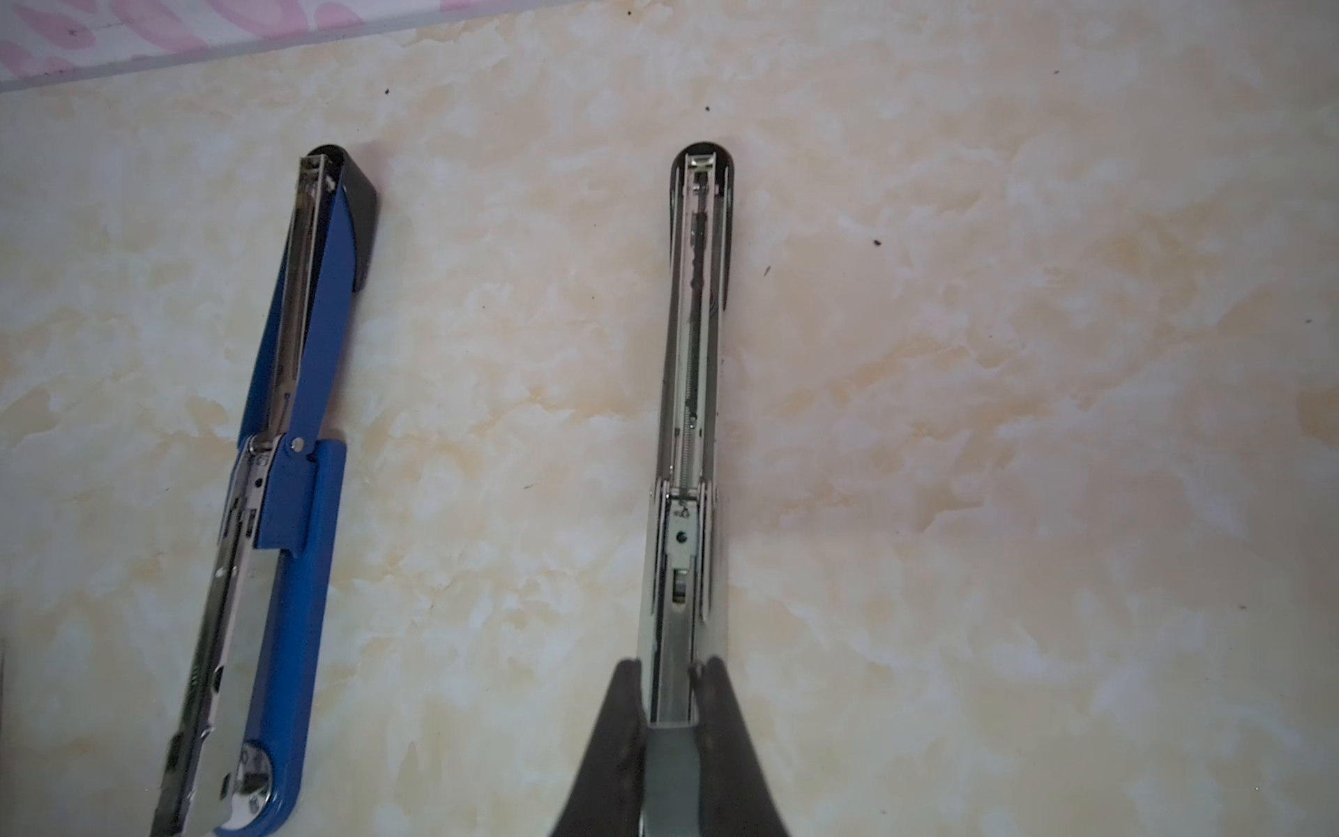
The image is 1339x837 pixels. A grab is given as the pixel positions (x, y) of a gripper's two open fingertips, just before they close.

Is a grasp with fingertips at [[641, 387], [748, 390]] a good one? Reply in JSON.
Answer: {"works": true}

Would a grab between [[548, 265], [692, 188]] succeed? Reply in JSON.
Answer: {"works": false, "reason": "finger_hits_object"}

